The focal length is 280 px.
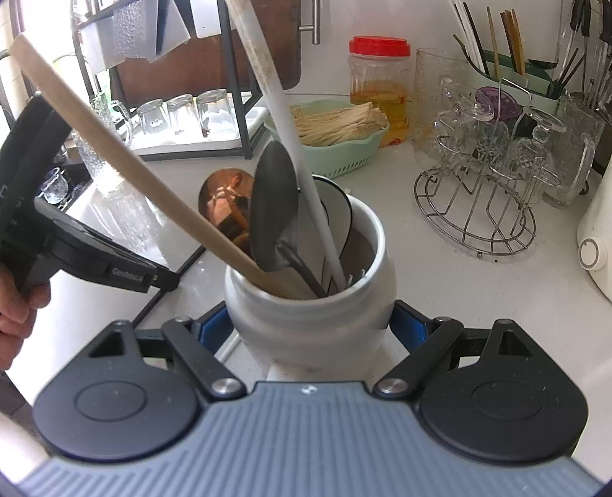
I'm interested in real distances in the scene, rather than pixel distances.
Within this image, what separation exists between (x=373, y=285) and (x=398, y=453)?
0.07 metres

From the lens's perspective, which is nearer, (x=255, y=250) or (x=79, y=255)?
(x=255, y=250)

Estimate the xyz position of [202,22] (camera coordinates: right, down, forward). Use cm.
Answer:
(-13.9, -27.5, 26.9)

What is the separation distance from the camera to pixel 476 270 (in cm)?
24.6

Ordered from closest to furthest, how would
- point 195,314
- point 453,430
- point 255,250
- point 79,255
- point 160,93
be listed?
point 453,430 < point 255,250 < point 79,255 < point 195,314 < point 160,93

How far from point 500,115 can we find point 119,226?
1.600 ft

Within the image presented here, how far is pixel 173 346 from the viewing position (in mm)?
68

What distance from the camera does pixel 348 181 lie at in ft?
1.15

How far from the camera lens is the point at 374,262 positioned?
0.10 meters

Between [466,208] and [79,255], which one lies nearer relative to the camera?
[79,255]

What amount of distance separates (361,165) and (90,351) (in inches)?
13.90

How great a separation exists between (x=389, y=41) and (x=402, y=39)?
35mm

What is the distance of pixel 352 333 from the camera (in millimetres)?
97

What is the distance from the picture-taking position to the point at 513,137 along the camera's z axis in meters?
0.25

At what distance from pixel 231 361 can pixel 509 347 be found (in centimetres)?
19.2

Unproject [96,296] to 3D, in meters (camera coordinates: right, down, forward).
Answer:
(-0.238, 0.068, 0.243)

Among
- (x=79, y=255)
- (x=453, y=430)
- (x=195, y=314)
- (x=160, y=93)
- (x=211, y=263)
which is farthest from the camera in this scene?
(x=160, y=93)

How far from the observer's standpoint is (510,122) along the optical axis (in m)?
0.24

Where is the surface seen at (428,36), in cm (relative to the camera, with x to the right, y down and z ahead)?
(19.2, -32.5, 34.9)

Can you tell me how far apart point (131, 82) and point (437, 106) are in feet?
1.78

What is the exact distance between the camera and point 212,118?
0.41 m

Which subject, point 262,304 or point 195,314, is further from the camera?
point 195,314

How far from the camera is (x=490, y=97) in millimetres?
236
